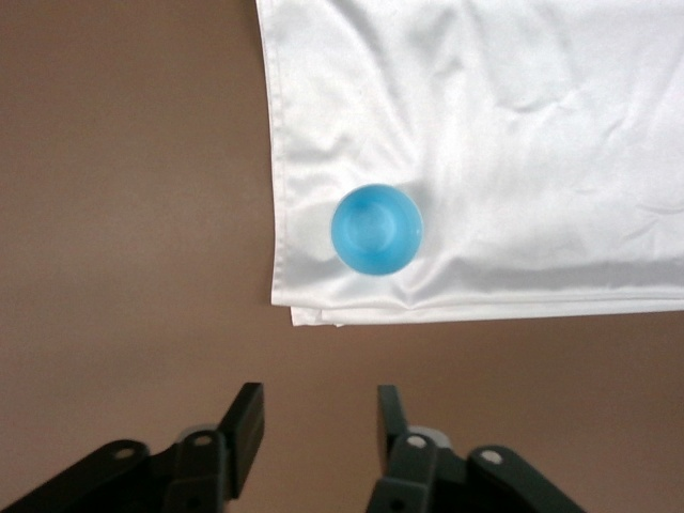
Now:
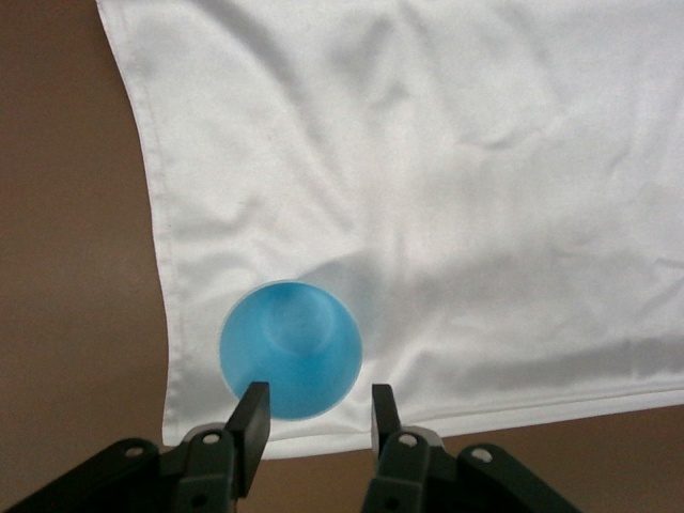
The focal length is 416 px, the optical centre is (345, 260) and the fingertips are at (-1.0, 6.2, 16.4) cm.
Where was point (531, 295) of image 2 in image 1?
[539, 223]
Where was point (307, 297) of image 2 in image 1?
[377, 210]
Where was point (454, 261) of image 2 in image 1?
[485, 193]
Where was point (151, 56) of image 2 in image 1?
[285, 27]
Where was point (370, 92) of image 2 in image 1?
[435, 63]
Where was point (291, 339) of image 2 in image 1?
[363, 240]
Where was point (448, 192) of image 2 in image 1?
[485, 142]
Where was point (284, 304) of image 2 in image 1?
[361, 214]
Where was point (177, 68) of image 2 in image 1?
[301, 37]
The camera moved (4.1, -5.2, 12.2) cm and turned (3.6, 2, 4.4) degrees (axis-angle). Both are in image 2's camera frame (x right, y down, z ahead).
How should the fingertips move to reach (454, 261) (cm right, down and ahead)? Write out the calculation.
Same point in image 1: (485, 193)
Lens distortion: small
Corrected for the turn = (485, 193) rotated by (-3.6, -2, -4.4) degrees = (463, 210)
Parallax in y = 210 − 261 = -51 px
Pixels from centre = 210 − 260 = -50 px
Depth = (focal length × move down − pixels from centre × move ahead) ÷ parallax = (416 × (-5.2) − (-50) × 12.2) ÷ (-51) = (-2163.2 − (-610)) ÷ (-51) = -1553.2 ÷ (-51) = 30.5 cm
Right of the camera = (x − centre x) × depth ÷ focal length = (454 − 345) × 30.5 ÷ 416 = 8.0 cm
Down from the camera = (y − centre y) × depth ÷ focal length = (261 − 260) × 30.5 ÷ 416 = 0.1 cm
From the fingertips = (right, down, depth) − fingertips = (8.0, 0.1, 30.5) − (-1.0, 6.2, 16.4) = (9.0, -6.1, 14.1) cm
Between the fingers? no
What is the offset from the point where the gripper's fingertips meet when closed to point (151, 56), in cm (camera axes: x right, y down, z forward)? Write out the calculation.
Same point in image 1: (285, 27)
Lens distortion: small
Corrected for the turn = (285, 27) rotated by (-3.6, -2, -4.4) degrees = (256, 64)
Parallax in x = 256 − 151 = 105 px
Pixels from centre = 256 − 345 = -89 px
Depth = (focal length × move right − pixels from centre × move ahead) ÷ parallax = (416 × 4.1 − (-89) × 12.2) ÷ 105 = (1705.6 − (-1085.8)) ÷ 105 = 2791.4 ÷ 105 = 26.6 cm
Right of the camera ≈ -12.6 cm
Down from the camera ≈ -13.3 cm
From the fingertips = (right, down, depth) − fingertips = (-12.6, -13.3, 26.6) − (-1.0, 6.2, 16.4) = (-11.6, -19.5, 10.2) cm
Between the fingers? no
